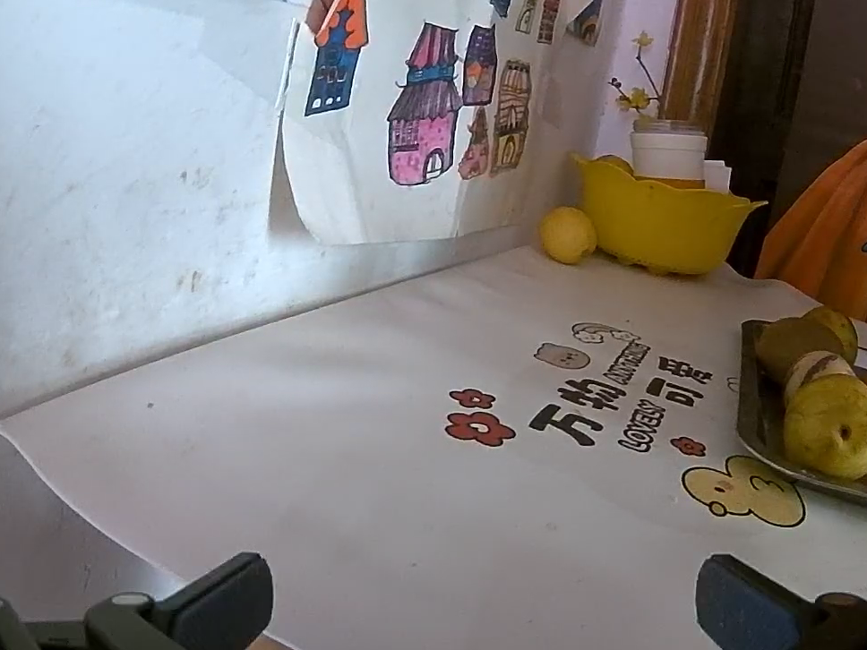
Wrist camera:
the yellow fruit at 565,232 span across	0.054m
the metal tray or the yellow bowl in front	the metal tray
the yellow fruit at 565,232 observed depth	0.621m
